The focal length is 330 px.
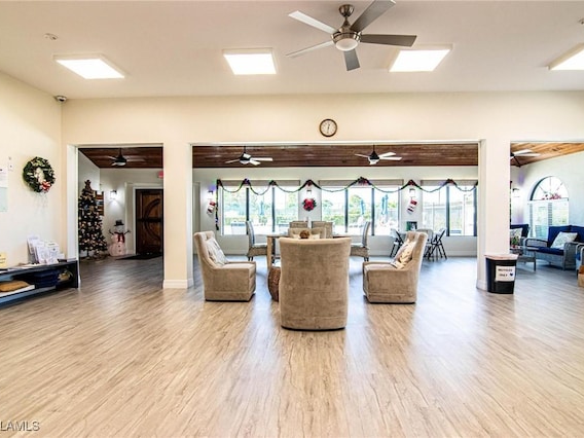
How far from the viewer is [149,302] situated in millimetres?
4352

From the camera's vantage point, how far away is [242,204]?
10160 mm

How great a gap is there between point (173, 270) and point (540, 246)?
829cm

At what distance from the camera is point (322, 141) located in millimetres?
5063

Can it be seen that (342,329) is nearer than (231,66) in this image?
Yes

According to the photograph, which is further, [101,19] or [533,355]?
[101,19]

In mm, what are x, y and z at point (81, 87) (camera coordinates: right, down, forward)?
(-3053, -1906, 4782)

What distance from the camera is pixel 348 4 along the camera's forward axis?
2.85 meters

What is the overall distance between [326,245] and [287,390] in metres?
1.35

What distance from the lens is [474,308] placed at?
397 cm

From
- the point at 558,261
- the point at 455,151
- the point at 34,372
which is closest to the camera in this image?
the point at 34,372

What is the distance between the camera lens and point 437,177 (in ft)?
31.1

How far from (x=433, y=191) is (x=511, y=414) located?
27.7 feet

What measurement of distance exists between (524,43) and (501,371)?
3.38 m

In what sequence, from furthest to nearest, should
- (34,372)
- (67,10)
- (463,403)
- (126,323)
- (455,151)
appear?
(455,151) → (126,323) → (67,10) → (34,372) → (463,403)

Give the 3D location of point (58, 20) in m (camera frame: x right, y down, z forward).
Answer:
(-2.22, -1.89, 3.12)

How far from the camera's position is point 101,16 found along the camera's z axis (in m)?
3.06

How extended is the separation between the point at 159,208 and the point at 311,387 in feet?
31.1

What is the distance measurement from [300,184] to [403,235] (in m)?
3.30

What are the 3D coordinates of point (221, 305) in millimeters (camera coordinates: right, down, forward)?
(-900, 1114, 4187)

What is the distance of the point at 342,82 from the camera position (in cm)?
459

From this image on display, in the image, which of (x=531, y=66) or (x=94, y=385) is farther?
(x=531, y=66)

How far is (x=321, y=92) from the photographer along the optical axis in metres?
4.94
